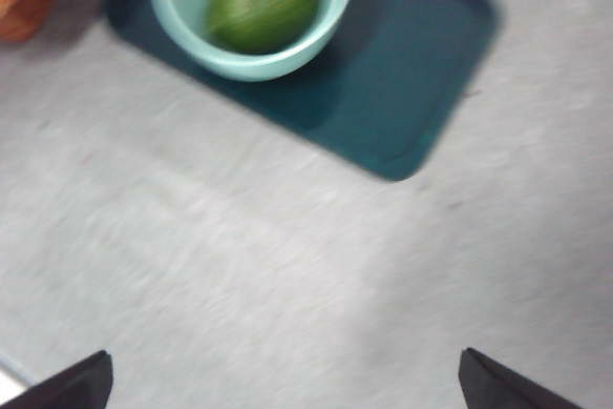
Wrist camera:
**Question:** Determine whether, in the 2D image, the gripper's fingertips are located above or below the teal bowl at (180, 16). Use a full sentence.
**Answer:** In the 2D image, the gripper's fingertips are below the teal bowl at (180, 16).

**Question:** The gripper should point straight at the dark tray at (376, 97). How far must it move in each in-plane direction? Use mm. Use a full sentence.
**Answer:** To center the dark tray at (376, 97) on the tool axis, the gripper moves 64 mm right and 52 mm up.

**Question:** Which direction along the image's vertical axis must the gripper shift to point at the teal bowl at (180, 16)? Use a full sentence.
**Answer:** For the jaws to point directly at the teal bowl at (180, 16), the camera frame direction is up.

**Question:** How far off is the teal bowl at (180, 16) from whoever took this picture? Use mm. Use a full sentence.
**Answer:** The depth of the teal bowl at (180, 16) is 312 mm.

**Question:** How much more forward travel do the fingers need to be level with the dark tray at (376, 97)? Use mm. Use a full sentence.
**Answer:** The gripper's remaining advance to be level with the dark tray at (376, 97) is 252 mm.

